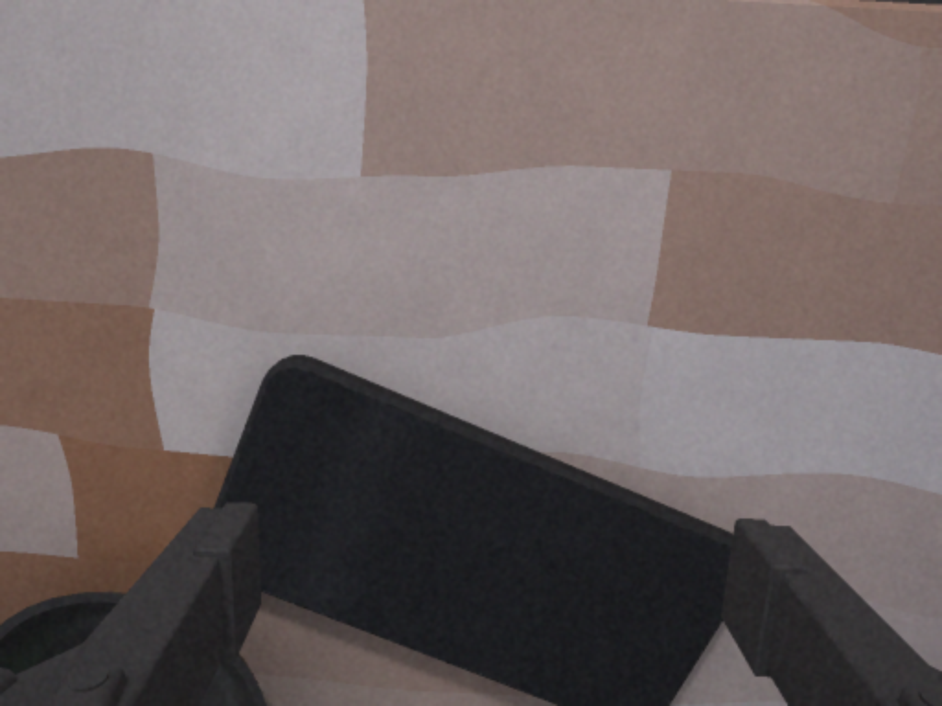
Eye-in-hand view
Q: Determine the axial distance between the fingertips and the phone. Report lengths in meters.
A: 0.053 m ahead.
Q: Determine the axial distance between the fingertips and the point at (x=260, y=497). Report lengths in meters.
A: 0.054 m ahead.
Q: Determine the axial distance between the fingertips and the point at (x=481, y=208). Report lengths in meters.
A: 0.059 m ahead.
